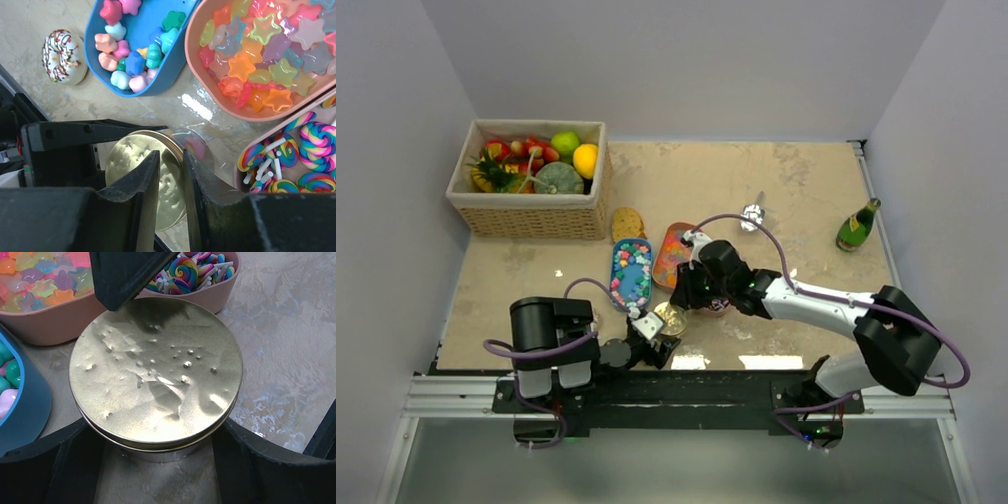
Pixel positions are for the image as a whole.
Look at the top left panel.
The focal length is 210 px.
The pink tray seen at (211, 86) lies to the gripper's right.
The along-axis distance from the fingertips to the blue tray seen at (176, 60) works out to 80 mm.
To line the gripper up with the blue tray seen at (176, 60), it needs to move 5 mm to the right.
The remaining forward travel before the fingers are even with the pink tray seen at (211, 86) is 48 mm.
